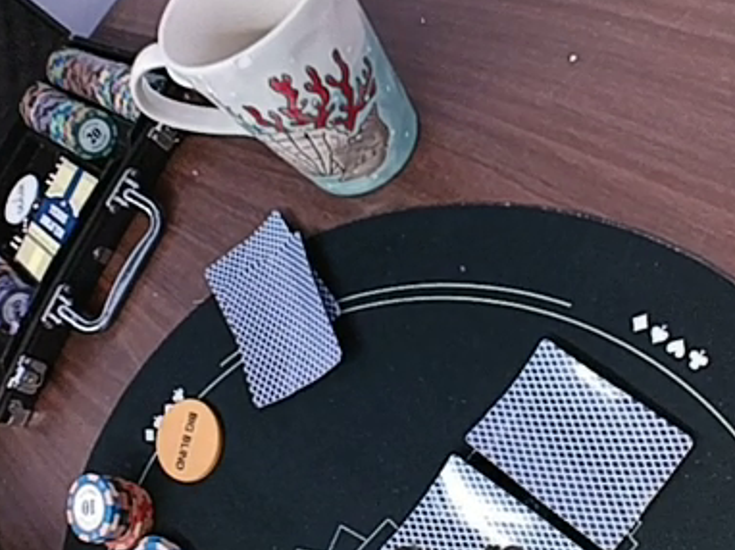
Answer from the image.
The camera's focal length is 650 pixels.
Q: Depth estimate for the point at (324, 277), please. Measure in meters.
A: about 0.366 m
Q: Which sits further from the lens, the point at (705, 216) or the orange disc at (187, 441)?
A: the orange disc at (187, 441)
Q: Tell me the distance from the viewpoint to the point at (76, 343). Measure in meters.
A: about 0.446 m
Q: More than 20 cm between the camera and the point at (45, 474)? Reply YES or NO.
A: YES
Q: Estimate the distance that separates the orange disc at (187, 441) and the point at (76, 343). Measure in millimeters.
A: about 143 mm
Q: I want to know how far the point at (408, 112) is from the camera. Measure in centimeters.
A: about 36.0 cm
